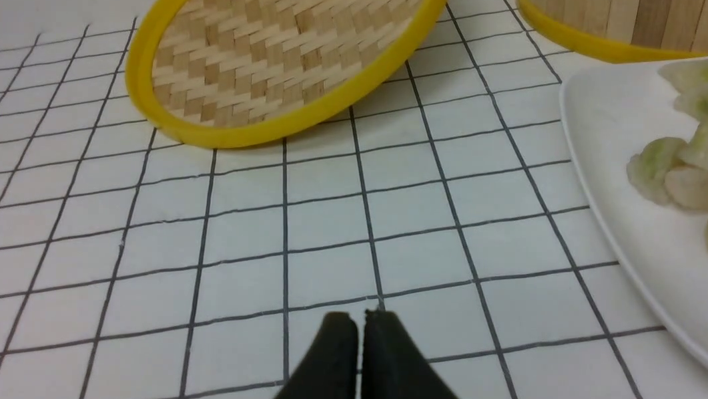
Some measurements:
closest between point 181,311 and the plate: point 181,311
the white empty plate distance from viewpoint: not in view
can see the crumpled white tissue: N
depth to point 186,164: 39.8 cm
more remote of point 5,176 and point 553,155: point 5,176
